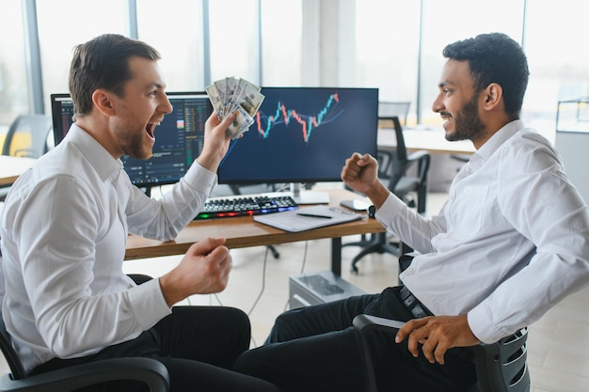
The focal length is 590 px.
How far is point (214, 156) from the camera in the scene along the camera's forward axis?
6.25ft

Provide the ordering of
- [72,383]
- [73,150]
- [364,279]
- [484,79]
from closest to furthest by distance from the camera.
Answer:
1. [72,383]
2. [73,150]
3. [484,79]
4. [364,279]

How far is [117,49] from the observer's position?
1.36 metres

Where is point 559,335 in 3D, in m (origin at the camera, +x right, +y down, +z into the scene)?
(1.30, 0.68, 2.88)

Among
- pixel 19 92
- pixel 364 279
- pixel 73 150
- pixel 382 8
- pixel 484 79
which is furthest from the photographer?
pixel 382 8

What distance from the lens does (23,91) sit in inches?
205

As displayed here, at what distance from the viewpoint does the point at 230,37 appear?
6930 millimetres

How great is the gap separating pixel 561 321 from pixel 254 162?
1858mm

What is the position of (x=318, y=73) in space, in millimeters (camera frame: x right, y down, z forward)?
(283, -1445, 6953)

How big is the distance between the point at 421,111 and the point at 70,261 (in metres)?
6.77

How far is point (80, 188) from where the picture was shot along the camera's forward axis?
1214 mm

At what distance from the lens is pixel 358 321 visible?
4.43ft

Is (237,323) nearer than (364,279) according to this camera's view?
Yes

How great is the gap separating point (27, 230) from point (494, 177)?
1.07m

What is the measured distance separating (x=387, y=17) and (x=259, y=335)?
5481 mm

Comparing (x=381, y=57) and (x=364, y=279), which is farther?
(x=381, y=57)

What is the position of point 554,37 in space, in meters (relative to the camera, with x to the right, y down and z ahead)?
(2.89, -1.76, 6.53)

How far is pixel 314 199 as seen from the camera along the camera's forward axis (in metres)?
2.41

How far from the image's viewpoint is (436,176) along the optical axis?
262 inches

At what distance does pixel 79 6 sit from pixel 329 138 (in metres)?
3.89

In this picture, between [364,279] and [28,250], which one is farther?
[364,279]

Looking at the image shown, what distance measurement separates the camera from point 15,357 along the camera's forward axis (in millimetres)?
1158

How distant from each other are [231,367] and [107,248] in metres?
0.58
